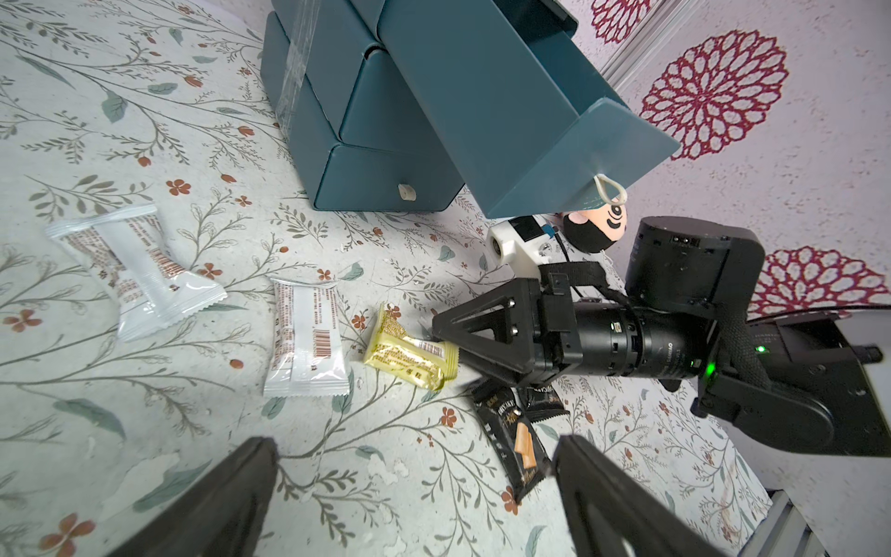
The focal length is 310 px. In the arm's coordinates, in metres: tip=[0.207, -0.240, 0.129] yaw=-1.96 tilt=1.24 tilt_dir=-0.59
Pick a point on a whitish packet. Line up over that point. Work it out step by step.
Whitish packet: at (116, 242)
Where the gripper would land: (312, 505)
Offset right in the picture: about -0.146 m
Offset up in the picture: about 0.110 m
Picture right, in the arm's axes = (cos(yaw), sin(yaw)) = (cos(-1.96), sin(-1.96)) = (-0.379, -0.925)
Picture up, in the arm's axes = (-sin(yaw), cos(yaw)) = (0.925, -0.379)
Move = offset right * picture right + offset up * picture up = -0.146 * (-0.379, -0.925) + 0.110 * (0.925, -0.379) = (0.157, 0.093) m
New position = tip + move = (0.207, -0.240) + (0.157, 0.093) = (0.364, -0.147) m
Distance to move = sqrt(0.157^2 + 0.093^2) = 0.182 m
Lined up to begin with (within 0.02 m)? 0.182 >= 0.02, so no
